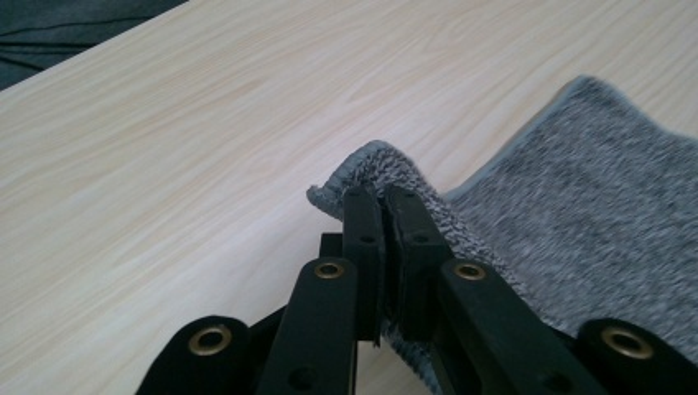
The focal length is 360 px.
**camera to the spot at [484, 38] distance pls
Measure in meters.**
0.273

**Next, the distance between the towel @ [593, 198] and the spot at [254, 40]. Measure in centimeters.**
26.2

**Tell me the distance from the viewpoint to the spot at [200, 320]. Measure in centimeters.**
6.3

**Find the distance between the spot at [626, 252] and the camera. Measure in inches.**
7.9

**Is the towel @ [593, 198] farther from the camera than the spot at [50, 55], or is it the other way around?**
spot at [50, 55]

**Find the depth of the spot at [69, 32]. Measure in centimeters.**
119.9

